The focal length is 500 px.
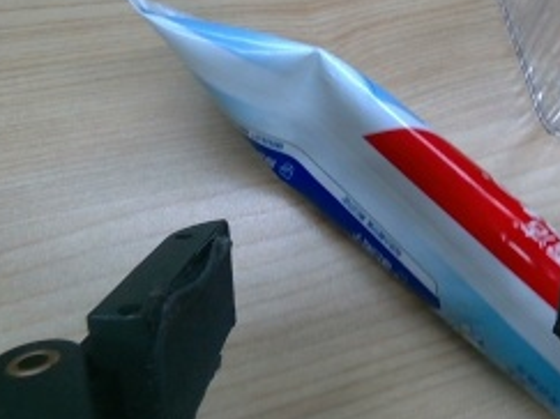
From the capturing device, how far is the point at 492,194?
4.69 inches

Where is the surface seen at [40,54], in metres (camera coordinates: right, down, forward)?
(-0.083, -0.054, 0.188)

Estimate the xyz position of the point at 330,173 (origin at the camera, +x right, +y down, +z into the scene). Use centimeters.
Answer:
(1.5, -1.0, 14.3)

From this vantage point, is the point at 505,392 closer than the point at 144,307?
No

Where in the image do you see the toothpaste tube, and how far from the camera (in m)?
[415, 249], 0.132 m

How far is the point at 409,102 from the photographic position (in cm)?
17.6

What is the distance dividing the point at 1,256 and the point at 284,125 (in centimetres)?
9.5

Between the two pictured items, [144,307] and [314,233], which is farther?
[314,233]

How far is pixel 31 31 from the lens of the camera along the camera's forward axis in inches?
7.55

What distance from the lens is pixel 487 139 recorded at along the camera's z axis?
0.555ft

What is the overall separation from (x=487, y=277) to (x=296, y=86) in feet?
0.233

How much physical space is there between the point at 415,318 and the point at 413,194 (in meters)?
0.044

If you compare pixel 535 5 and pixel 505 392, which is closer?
pixel 505 392

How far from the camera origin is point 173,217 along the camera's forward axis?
16.4 centimetres

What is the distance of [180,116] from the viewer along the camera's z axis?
0.177 m

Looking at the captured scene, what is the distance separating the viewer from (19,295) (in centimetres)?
15.7

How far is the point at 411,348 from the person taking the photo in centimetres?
14.5

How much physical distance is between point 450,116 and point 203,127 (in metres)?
0.086
